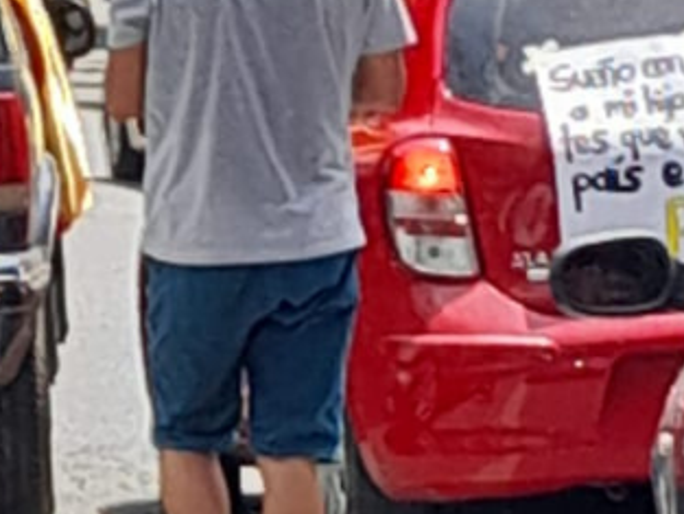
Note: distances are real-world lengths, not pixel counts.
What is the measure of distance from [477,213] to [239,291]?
1.31 m

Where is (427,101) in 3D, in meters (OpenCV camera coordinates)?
(0.20, -0.36, 7.96)

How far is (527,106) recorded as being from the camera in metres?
7.92

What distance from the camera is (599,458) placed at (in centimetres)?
777

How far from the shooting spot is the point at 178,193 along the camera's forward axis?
672 centimetres

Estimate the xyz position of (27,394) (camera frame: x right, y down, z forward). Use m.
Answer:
(-0.80, 0.35, 8.90)

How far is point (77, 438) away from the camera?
10810 millimetres

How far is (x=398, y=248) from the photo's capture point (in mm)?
7891

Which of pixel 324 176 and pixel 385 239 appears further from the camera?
pixel 385 239

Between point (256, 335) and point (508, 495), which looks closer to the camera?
point (256, 335)

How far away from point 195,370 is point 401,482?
1273mm

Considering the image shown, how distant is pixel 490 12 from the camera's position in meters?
8.08

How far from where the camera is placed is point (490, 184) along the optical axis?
25.8 feet

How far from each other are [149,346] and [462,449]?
1149mm

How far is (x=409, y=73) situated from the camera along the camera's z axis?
8040 mm

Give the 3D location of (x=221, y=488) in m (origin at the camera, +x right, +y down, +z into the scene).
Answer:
(-0.24, 0.46, 6.90)

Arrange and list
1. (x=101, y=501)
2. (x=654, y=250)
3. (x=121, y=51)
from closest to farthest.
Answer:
(x=654, y=250) < (x=121, y=51) < (x=101, y=501)

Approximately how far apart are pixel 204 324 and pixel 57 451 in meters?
3.97

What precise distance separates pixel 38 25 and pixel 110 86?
420 cm

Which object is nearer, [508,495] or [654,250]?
[654,250]

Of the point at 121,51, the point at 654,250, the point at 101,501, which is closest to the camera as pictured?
the point at 654,250

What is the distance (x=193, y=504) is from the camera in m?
6.86

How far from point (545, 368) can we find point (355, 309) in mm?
964
